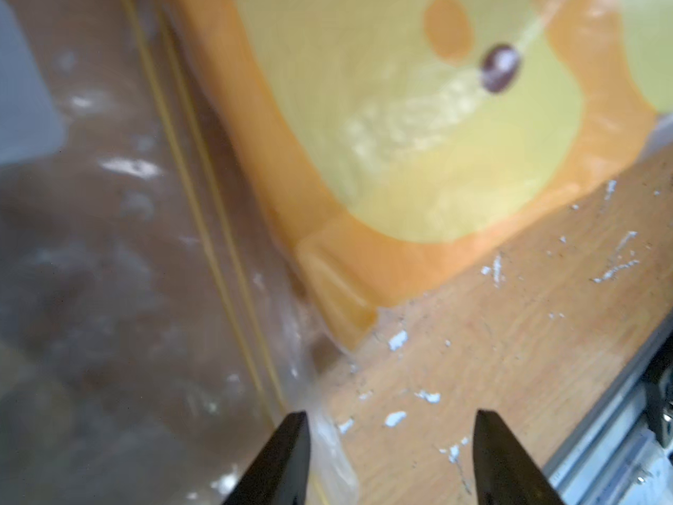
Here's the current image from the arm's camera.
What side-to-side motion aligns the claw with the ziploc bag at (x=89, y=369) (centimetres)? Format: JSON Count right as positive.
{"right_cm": -6.9}
